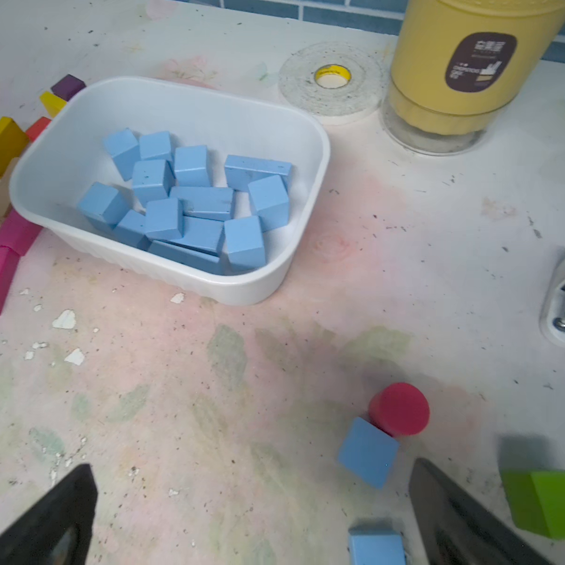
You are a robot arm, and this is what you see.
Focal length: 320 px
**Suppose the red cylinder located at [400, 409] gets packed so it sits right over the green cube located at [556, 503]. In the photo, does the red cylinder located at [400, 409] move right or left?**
right

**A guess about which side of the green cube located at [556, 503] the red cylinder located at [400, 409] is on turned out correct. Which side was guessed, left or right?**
left

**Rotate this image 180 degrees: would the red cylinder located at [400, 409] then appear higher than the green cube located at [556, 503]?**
no

